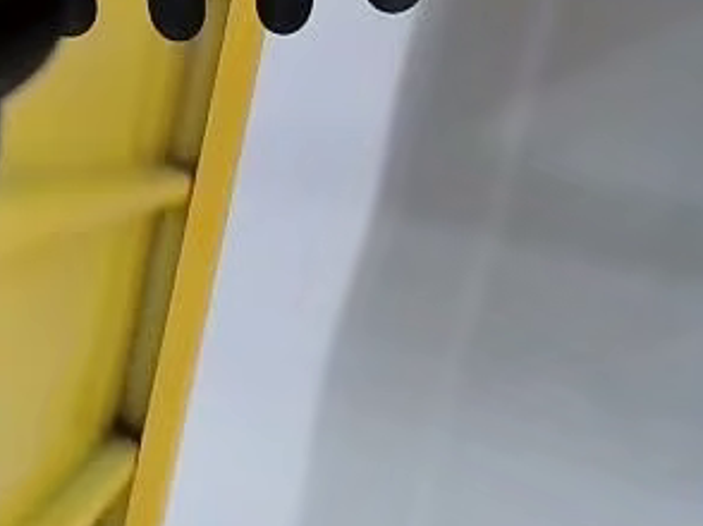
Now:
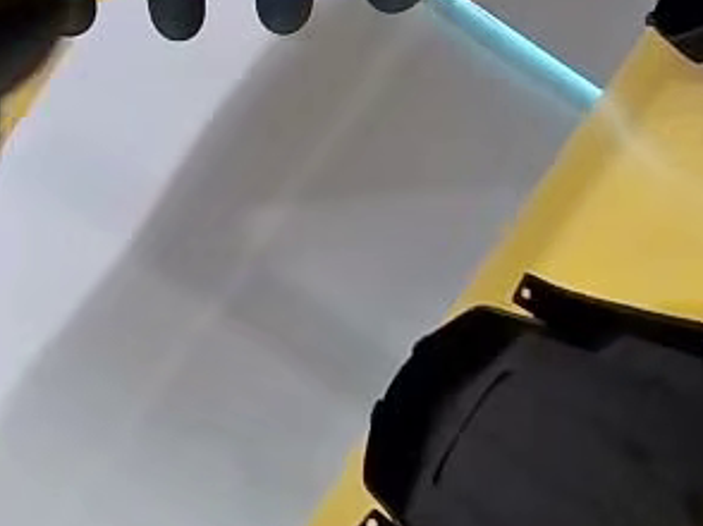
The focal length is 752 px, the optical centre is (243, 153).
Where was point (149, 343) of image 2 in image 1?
[434, 300]
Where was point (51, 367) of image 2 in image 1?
[343, 360]
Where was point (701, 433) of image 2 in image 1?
out of view
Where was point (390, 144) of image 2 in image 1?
out of view
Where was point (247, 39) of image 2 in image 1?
out of view
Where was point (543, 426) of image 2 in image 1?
out of view
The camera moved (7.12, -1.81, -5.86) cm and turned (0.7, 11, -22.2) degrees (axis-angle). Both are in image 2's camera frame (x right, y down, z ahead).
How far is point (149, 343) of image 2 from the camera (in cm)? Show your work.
In image 1: (434, 300)
Lens distortion: small
With the camera's turn undone = (434, 300) rotated by (-0.7, -11, 22.2) degrees = (220, 339)
Parallax in x = 220 - 149 = 71 px
Pixels from centre = 220 - 243 = -23 px
Depth = (focal length * move right - pixels from centre * move ahead) / parallax = (752 * 7.12 - (-23) * (-5.86)) / 71 = (5354.24 - 134.78) / 71 = 5219.46 / 71 = 73.5 cm
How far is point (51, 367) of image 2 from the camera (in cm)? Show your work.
In image 1: (343, 360)
Lens distortion: small
With the camera's turn undone = (343, 360) rotated by (-0.7, -11, 22.2) degrees = (114, 365)
Parallax in x = 114 - 51 = 63 px
Pixels from centre = 114 - 243 = -129 px
Depth = (focal length * move right - pixels from centre * move ahead) / parallax = (752 * 7.12 - (-129) * (-5.86)) / 63 = (5354.24 - 755.94) / 63 = 4598.3 / 63 = 73.0 cm
